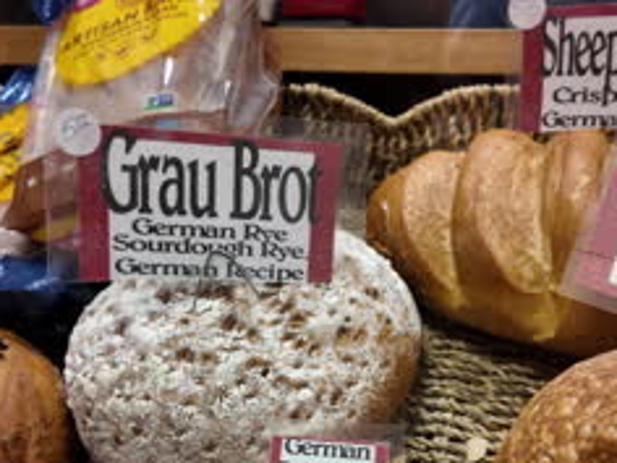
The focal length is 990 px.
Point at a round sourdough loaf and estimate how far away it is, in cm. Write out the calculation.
Location: (233, 372)
Edges: (77, 422), (416, 317)
Apparent span = √((416 − 77)² + (422 − 317)²) = 355 px
Actual span ≈ 18.2 cm
Distance = focal length × actual span / apparent span = 990 × 18.2 / 355 = 50.8 cm
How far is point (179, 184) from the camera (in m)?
0.51
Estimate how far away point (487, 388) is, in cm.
60.0
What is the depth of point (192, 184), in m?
0.50
